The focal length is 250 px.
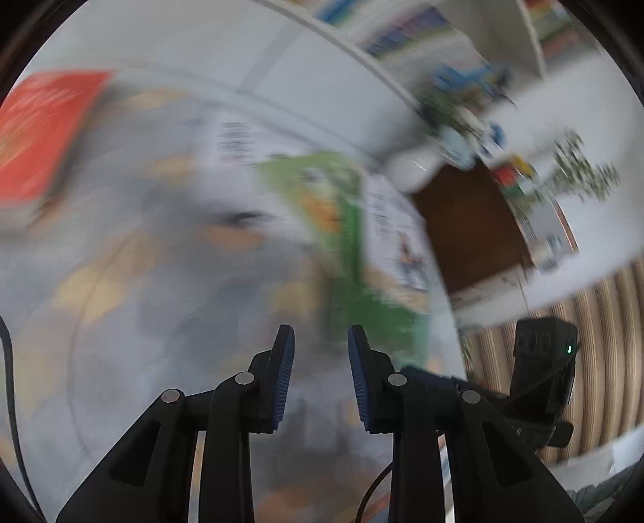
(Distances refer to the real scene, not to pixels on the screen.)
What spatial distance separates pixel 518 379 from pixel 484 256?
1.397ft

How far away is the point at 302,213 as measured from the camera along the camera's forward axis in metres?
0.28

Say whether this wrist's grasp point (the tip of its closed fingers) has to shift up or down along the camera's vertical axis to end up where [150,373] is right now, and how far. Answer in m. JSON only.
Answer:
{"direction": "down", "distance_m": 0.037}

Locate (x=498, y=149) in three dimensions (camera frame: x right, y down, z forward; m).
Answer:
(0.556, -0.370, 0.559)

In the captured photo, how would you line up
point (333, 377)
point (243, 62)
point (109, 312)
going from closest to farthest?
point (109, 312) < point (333, 377) < point (243, 62)

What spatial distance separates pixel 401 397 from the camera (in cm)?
6.9

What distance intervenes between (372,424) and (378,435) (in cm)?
23.0

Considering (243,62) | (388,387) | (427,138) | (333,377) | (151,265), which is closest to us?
(388,387)

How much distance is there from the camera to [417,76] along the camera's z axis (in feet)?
1.25

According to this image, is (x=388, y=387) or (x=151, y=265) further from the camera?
(x=151, y=265)

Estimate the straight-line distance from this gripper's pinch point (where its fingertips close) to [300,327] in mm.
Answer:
105

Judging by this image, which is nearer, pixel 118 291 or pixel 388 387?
pixel 388 387

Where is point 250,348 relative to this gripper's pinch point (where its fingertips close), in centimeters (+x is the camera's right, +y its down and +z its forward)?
(-5.6, 3.0, 6.0)

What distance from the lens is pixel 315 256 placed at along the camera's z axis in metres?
0.28

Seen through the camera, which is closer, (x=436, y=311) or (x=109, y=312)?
(x=109, y=312)

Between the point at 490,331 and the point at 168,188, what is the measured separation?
1.85 m

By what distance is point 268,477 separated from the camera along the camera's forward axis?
146 millimetres

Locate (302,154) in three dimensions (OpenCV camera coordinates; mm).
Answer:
(-26, -170, 341)

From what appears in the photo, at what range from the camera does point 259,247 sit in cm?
23.6

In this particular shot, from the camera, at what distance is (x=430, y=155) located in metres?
0.47

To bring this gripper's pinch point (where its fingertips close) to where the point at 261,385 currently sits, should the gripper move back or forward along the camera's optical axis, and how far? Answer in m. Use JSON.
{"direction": "back", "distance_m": 0.052}

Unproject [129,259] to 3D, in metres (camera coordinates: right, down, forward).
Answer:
(-0.143, -0.007, 0.147)

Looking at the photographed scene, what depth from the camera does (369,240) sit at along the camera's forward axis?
13.14 inches

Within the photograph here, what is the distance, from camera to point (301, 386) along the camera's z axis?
0.676 feet

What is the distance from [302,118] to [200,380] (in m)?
0.47

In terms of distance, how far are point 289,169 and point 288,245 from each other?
112mm

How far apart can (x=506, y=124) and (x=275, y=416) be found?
79.4cm
